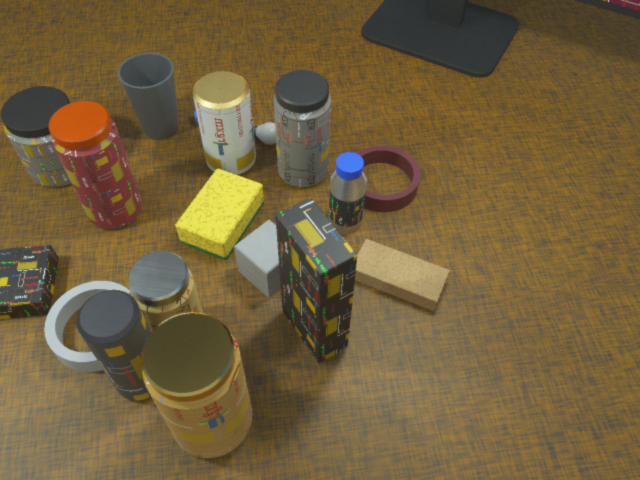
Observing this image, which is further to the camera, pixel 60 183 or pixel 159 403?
pixel 60 183

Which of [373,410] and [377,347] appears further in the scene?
[377,347]

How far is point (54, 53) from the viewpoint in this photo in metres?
0.94

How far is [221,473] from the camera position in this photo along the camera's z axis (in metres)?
0.58

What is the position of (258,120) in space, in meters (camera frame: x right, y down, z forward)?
(-0.087, -0.168, 0.860)

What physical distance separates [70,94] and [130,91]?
0.18 meters

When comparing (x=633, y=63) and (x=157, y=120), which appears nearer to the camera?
(x=157, y=120)

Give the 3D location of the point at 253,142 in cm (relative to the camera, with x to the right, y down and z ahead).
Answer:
(-8.5, -12.5, 78.1)

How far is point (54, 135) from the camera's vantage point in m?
0.63

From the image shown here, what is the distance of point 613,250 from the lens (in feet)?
2.41

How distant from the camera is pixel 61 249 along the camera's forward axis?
2.380 ft

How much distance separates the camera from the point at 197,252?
725 millimetres

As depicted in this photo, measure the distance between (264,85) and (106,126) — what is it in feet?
1.05

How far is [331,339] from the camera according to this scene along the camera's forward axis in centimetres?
61.5

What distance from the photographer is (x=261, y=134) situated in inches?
32.05

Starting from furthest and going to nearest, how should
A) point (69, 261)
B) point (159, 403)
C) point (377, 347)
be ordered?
point (69, 261) > point (377, 347) > point (159, 403)

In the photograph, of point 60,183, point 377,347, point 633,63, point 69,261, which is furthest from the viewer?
point 633,63

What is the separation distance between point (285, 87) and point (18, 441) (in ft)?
1.50

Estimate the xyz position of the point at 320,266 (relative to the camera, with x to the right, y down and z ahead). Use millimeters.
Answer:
(0, 22, 508)

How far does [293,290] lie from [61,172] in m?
0.36

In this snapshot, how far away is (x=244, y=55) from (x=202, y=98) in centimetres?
27.1

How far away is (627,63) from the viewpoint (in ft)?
3.10

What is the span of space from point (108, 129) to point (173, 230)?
6.00 inches
